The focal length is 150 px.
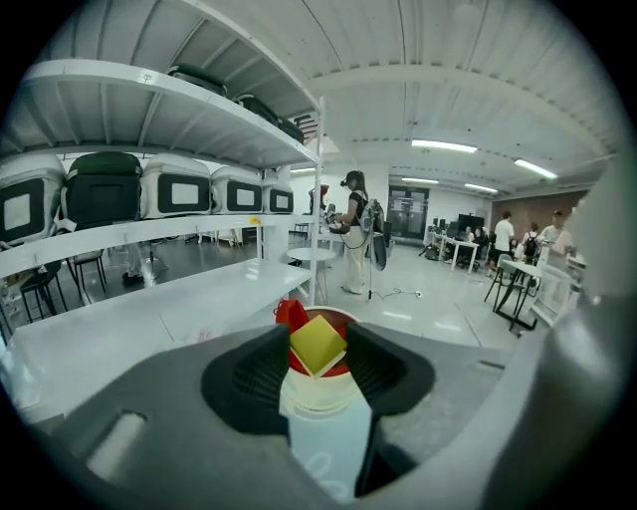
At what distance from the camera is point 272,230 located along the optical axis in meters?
1.367

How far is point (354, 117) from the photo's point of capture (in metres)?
2.105

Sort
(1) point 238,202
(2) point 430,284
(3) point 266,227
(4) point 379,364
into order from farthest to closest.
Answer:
(2) point 430,284, (3) point 266,227, (1) point 238,202, (4) point 379,364

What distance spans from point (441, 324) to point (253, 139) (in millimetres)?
2339

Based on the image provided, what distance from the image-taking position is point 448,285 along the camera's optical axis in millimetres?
2249

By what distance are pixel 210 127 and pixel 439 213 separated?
616.0cm

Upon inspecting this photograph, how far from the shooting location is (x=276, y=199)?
2.973 feet

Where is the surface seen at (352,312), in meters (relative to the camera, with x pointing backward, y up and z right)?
(-1.643, -0.704, 0.407)

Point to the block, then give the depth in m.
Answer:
(319, 344), 0.104 m

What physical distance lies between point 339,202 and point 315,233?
11.802 feet

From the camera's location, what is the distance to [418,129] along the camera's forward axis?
2064 mm

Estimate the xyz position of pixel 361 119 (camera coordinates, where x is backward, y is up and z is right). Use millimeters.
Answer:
(-2138, 2400, 798)

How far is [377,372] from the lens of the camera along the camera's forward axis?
0.070 m

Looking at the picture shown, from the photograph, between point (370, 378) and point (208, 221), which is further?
point (208, 221)

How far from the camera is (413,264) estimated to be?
3.421 m

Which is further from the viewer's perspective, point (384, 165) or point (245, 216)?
point (384, 165)

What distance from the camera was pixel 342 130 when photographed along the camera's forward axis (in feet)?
8.383

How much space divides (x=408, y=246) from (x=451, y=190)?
8.437 ft
